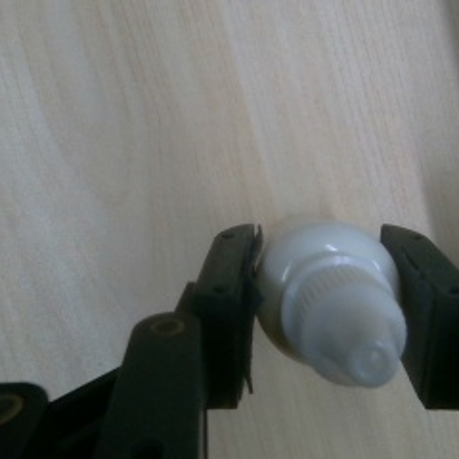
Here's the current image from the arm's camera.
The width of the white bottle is 3 centimeters.
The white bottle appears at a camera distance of 7 centimeters.
